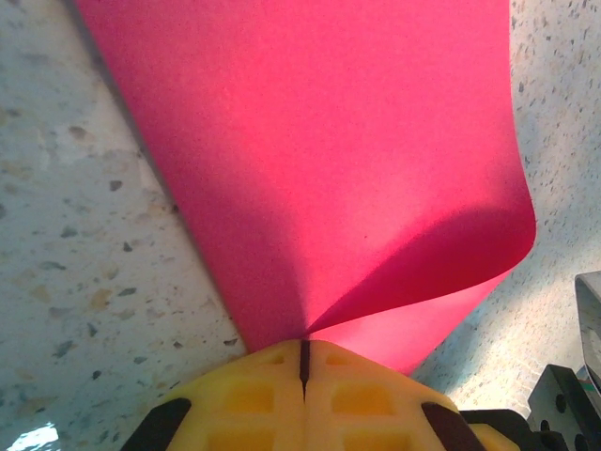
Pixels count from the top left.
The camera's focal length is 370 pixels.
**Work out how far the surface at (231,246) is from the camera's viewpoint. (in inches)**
Judging by eye, the surface at (231,246) is 2.7 inches from the camera.

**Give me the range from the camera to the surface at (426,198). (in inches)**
The distance from the camera to the surface at (426,198) is 4.1 inches.

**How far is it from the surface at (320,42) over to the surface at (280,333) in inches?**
Measured in 3D, the distance from the surface at (320,42) to the surface at (280,333) is 2.5 inches.

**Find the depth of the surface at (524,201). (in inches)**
The distance from the camera to the surface at (524,201) comes out to 5.6 inches.

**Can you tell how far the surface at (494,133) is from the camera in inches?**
The surface at (494,133) appears at a camera distance of 4.6 inches.

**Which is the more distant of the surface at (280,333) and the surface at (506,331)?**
Of the surface at (280,333) and the surface at (506,331), the more distant from the viewpoint is the surface at (506,331).

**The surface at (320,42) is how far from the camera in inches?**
The range from the camera to the surface at (320,42) is 2.6 inches.

